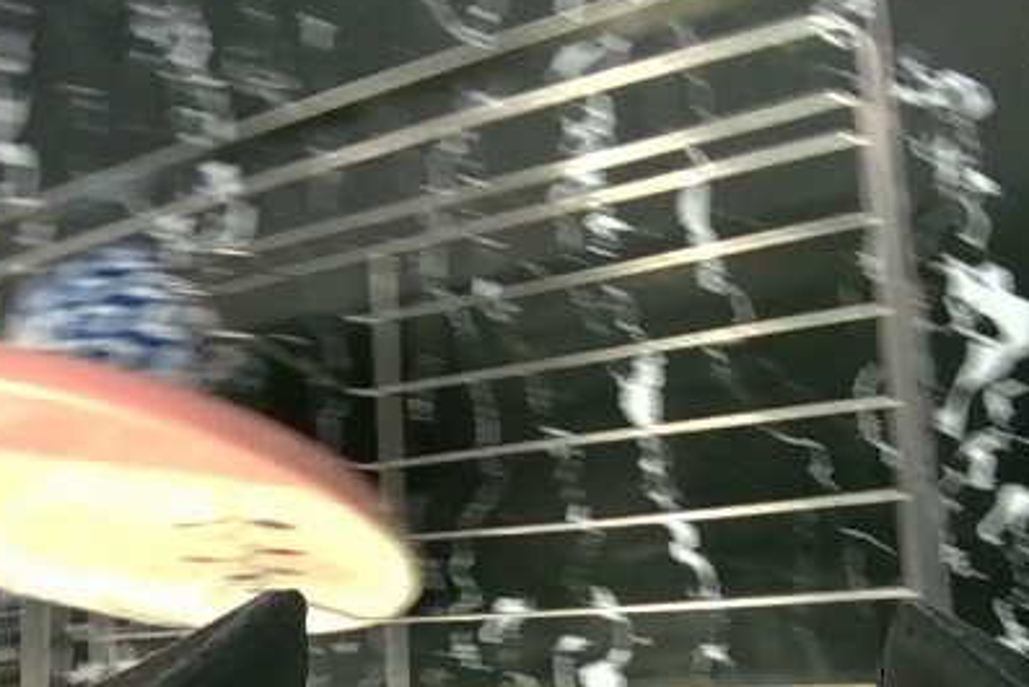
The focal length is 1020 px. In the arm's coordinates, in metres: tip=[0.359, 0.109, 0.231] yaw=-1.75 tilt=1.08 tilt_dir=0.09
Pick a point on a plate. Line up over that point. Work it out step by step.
Plate: at (19, 470)
Spot straight below the gripper: (883, 630)
Offset right in the image ≈ -0.235 m
Offset up in the image ≈ 0.052 m
Image right, in the arm's axes = (cos(yaw), sin(yaw)) = (cos(-1.75), sin(-1.75)) = (-0.178, -0.984)
Image up, in the arm's axes = (-sin(yaw), cos(yaw)) = (0.984, -0.178)
Move = offset right * image right + offset up * image up = -0.235 * (-0.178, -0.984) + 0.052 * (0.984, -0.178) = (0.093, 0.222) m
Target = tip + move = (0.359, 0.109) + (0.093, 0.222) = (0.452, 0.331) m
Distance to move = sqrt(0.093^2 + 0.222^2) = 0.241 m
Lined up before the move (within 0.02 m)? 0.241 >= 0.02, so no
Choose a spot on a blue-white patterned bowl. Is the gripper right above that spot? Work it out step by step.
Blue-white patterned bowl: at (110, 307)
Spot straight below the gripper: (883, 630)
Offset right in the image ≈ -0.245 m
Offset up in the image ≈ 0.118 m
Image right, in the arm's axes = (cos(yaw), sin(yaw)) = (cos(-1.75), sin(-1.75)) = (-0.178, -0.984)
Image up, in the arm's axes = (-sin(yaw), cos(yaw)) = (0.984, -0.178)
Move = offset right * image right + offset up * image up = -0.245 * (-0.178, -0.984) + 0.118 * (0.984, -0.178) = (0.160, 0.220) m
Target = tip + move = (0.359, 0.109) + (0.160, 0.220) = (0.519, 0.329) m
Distance to move = sqrt(0.160^2 + 0.220^2) = 0.272 m
Lined up (within 0.02 m)? 0.272 >= 0.02, so no
